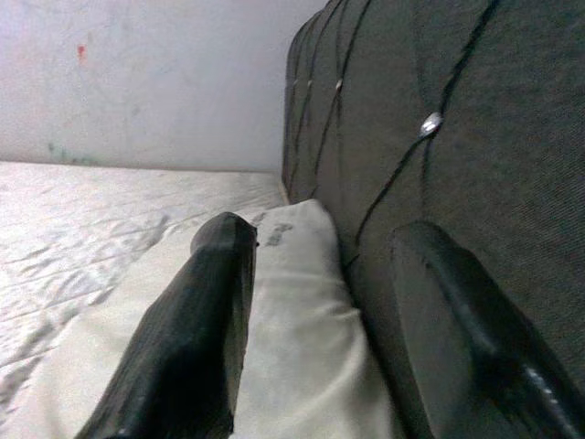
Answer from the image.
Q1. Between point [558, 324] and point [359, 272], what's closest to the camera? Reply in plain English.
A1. Point [558, 324] is nearer the lens.

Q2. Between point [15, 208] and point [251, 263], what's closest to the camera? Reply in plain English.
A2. Point [251, 263] is nearer the lens.

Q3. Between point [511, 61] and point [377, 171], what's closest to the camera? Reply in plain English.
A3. Point [511, 61] is nearer the lens.

